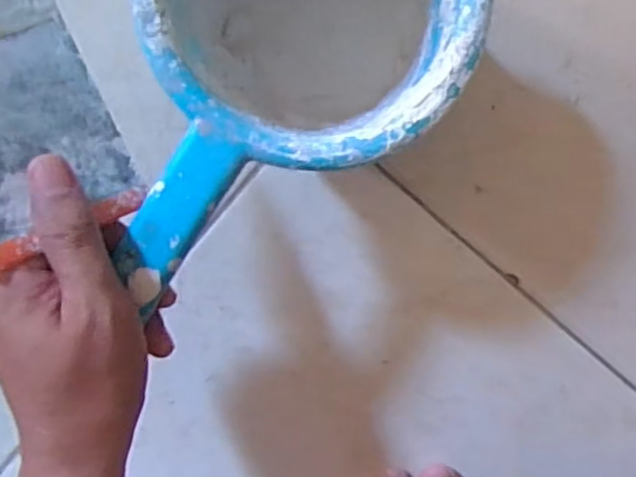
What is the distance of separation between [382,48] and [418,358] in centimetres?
19.5

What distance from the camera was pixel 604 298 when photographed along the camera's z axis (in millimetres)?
416

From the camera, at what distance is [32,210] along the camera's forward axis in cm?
27.2

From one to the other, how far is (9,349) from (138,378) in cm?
5.3

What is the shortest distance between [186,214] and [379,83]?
0.16 m

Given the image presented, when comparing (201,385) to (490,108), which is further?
(201,385)

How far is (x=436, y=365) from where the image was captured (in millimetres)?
433

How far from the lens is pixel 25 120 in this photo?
0.28 m

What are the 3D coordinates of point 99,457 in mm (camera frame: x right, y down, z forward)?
(-92, 92, 289)

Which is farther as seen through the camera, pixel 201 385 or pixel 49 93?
pixel 201 385

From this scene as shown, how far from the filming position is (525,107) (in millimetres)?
395

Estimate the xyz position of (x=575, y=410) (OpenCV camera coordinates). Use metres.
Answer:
(0.167, 0.112, 0.434)

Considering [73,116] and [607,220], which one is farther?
[607,220]

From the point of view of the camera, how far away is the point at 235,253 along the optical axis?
16.73 inches

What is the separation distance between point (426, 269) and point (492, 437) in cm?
12.1

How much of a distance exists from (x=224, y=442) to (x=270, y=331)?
85 mm

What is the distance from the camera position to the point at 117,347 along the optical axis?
10.88 inches

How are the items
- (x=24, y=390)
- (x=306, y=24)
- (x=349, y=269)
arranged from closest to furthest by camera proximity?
(x=24, y=390), (x=306, y=24), (x=349, y=269)

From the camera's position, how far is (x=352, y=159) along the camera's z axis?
0.928ft

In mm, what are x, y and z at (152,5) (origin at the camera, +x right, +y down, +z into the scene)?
(-67, -95, 275)

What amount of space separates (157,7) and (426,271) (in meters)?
0.23

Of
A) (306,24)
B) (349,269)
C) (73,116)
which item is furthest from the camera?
(349,269)

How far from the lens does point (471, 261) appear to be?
1.362 ft
